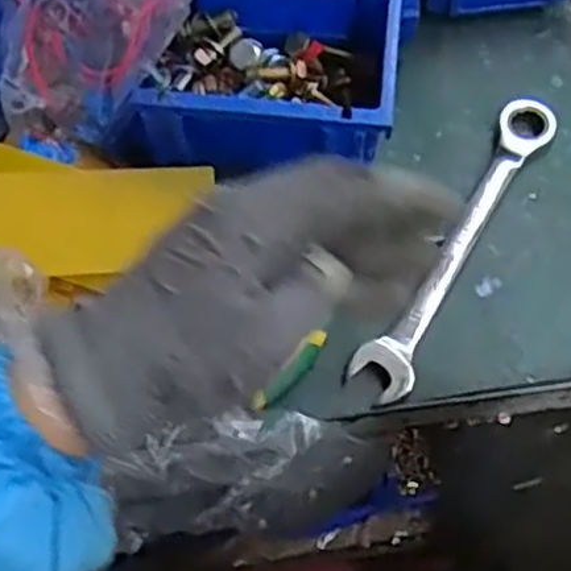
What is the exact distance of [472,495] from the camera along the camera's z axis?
3.359 ft

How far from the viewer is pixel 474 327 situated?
463 mm

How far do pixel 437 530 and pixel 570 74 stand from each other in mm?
654

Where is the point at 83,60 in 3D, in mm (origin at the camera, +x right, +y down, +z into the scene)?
(-110, -123, 469)

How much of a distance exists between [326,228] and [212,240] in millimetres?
38

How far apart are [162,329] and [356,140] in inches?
8.31

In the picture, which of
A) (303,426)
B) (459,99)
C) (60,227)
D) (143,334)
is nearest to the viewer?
(143,334)

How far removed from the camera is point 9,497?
0.270m

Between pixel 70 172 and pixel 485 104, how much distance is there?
255 mm

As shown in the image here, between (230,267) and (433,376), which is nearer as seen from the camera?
(230,267)

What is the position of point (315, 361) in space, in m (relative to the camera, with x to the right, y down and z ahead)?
(0.016, 0.040, 0.452)

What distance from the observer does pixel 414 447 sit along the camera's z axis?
80.5cm

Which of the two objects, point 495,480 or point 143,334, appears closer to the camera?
point 143,334

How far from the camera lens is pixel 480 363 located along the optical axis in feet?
1.487

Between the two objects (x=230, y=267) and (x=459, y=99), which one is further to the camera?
(x=459, y=99)

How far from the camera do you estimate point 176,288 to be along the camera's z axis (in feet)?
0.873

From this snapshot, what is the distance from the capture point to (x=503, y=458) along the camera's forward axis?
1.014m

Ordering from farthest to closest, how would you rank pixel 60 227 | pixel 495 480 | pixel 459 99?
pixel 495 480 > pixel 459 99 > pixel 60 227

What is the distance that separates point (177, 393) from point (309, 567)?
838 mm

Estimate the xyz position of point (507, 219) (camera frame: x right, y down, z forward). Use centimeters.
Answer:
(12.7, -3.8, 48.9)

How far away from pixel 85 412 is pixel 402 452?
57.2 cm

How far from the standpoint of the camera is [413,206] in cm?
29.9

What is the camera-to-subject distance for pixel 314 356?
0.450 metres
